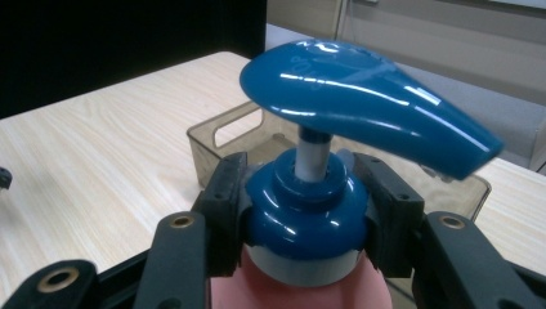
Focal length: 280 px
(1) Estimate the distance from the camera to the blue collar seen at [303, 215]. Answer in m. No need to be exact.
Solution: 0.07
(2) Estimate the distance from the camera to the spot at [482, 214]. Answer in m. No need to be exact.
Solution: 0.32
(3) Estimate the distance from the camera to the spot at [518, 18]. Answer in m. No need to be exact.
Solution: 1.13
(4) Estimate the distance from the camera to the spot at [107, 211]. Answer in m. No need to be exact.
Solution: 0.31
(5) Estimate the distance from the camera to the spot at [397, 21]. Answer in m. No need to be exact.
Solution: 1.41
